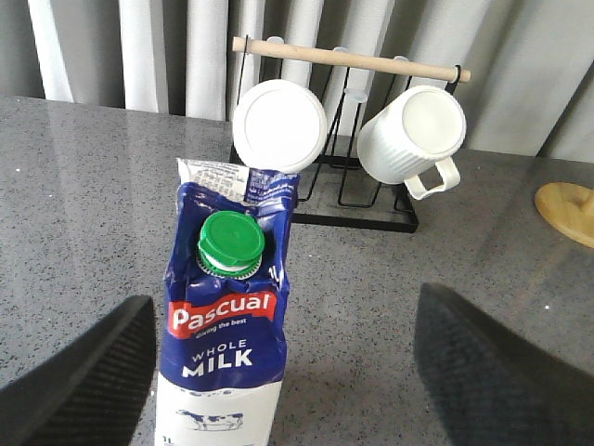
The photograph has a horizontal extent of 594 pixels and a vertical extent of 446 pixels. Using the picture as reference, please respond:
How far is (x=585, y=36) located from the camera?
60.0 cm

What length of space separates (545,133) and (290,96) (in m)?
0.482

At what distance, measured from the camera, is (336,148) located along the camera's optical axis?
63.3cm

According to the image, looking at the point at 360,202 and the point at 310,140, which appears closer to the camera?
the point at 310,140

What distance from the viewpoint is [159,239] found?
0.463m

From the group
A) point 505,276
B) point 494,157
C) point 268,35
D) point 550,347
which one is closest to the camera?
point 550,347

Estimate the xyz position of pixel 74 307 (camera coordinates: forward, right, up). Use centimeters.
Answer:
(38.8, -18.8, -8.8)

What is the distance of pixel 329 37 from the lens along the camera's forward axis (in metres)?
0.613

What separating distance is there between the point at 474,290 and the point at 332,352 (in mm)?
181

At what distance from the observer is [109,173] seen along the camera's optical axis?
529mm

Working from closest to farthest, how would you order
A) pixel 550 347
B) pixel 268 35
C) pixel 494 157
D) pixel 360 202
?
pixel 550 347, pixel 360 202, pixel 268 35, pixel 494 157

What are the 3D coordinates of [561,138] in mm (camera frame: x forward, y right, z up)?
(719, 413, 99)

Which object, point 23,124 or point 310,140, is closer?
point 310,140

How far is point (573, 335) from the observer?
458mm

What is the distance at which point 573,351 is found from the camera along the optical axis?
44.2 centimetres

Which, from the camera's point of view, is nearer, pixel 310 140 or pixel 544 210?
pixel 310 140

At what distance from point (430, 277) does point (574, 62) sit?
0.384 metres

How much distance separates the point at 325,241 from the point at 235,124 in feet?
0.554

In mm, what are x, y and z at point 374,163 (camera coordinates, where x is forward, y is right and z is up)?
(488, 83, 42)

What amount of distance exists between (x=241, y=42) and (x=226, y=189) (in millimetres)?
256

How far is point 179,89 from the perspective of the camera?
66.2cm

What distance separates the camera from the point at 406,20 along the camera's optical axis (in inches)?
24.37

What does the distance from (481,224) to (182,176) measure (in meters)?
0.449
